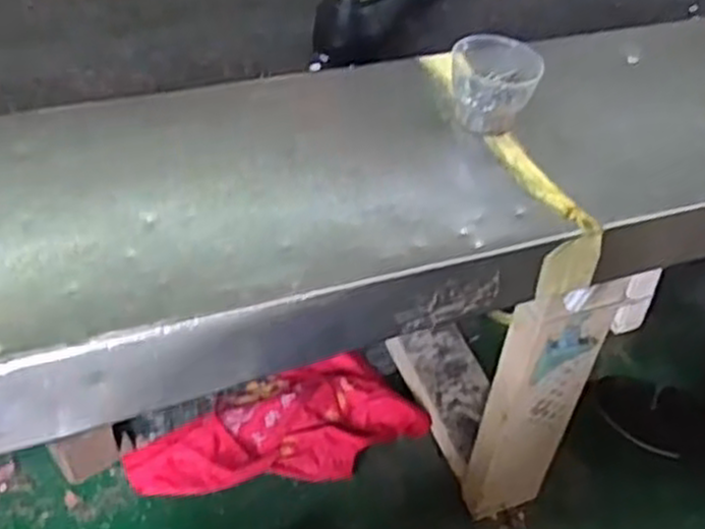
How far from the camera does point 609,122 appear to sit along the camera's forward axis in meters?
0.614

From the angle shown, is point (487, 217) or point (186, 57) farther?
point (186, 57)

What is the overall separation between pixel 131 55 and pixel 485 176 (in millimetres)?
346

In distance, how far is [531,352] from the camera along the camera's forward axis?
0.836 m

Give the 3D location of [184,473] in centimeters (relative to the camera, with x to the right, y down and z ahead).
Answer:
(-23.6, 29.4, 113.9)

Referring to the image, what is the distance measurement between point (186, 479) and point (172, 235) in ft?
2.388

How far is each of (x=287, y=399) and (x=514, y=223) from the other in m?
0.745

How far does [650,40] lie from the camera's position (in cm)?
69.0

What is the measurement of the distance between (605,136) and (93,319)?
0.389 m

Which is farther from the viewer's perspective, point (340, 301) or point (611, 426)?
point (611, 426)

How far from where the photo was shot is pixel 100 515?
110.7 cm

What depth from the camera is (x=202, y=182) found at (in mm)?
521

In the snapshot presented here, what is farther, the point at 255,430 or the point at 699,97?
the point at 255,430

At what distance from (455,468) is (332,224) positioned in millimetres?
704

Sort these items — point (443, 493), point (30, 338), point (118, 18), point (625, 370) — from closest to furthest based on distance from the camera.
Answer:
point (30, 338) < point (118, 18) < point (443, 493) < point (625, 370)

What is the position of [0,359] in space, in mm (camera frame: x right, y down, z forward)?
(-179, 48, 415)

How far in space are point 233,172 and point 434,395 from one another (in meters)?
0.692

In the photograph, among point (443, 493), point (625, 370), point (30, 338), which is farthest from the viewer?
point (625, 370)

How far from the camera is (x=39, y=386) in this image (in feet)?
1.373

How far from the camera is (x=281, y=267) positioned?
475 mm

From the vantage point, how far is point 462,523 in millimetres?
1093

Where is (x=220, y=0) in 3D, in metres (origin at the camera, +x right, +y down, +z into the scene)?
(-0.130, -0.261, 0.798)

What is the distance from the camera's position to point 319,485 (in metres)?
1.122
